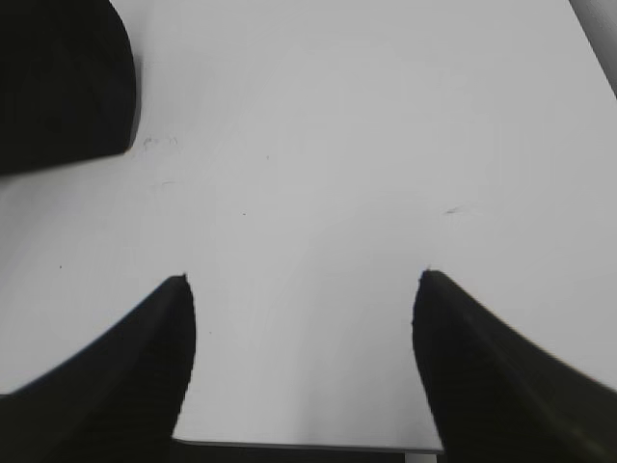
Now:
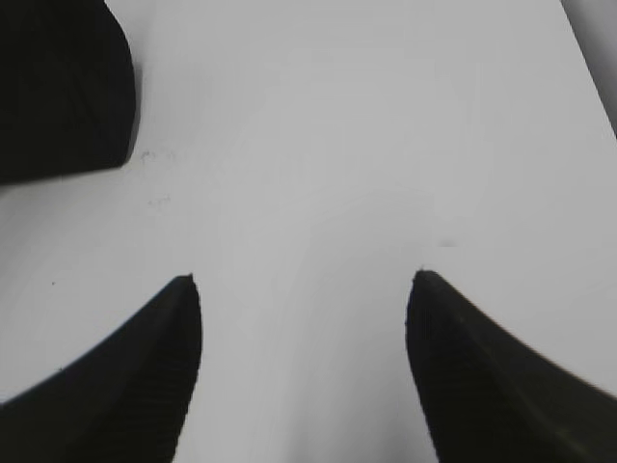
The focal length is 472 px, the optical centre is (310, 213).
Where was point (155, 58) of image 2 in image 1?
[155, 49]
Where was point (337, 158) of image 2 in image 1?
[338, 140]
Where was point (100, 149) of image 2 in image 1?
[102, 136]
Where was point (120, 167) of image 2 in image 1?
[122, 154]
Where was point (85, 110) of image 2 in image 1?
[86, 95]
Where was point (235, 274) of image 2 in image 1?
[239, 254]
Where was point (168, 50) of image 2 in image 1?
[167, 42]
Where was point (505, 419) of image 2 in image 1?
on the gripper
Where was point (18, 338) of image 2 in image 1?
[24, 321]
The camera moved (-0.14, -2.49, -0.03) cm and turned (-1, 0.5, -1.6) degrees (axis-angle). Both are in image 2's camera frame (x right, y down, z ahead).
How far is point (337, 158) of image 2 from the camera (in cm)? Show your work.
Same point in image 1: (338, 140)
Lens distortion: small
With the camera's turn undone = (338, 140) rotated by (1, -0.5, 1.6) degrees = (336, 132)
Parallax in y = 132 - 158 = -26 px
Pixels from centre = 132 - 213 = -81 px
Depth = (focal length * move down - pixels from centre * move ahead) / parallax = (472 * (-2.49) - (-81) * (-0.03)) / (-26) = (-1175.28 - 2.43) / (-26) = -1177.71 / (-26) = 45.3 cm
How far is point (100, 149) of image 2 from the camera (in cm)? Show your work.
Same point in image 1: (102, 136)
Lens distortion: small
With the camera's turn undone = (102, 136) rotated by (1, -0.5, 1.6) degrees = (99, 121)
Parallax in y = 121 - 149 = -28 px
Pixels from centre = 121 - 213 = -92 px
Depth = (focal length * move down - pixels from centre * move ahead) / parallax = (472 * (-2.49) - (-92) * (-0.03)) / (-28) = (-1175.28 - 2.76) / (-28) = -1178.04 / (-28) = 42.1 cm
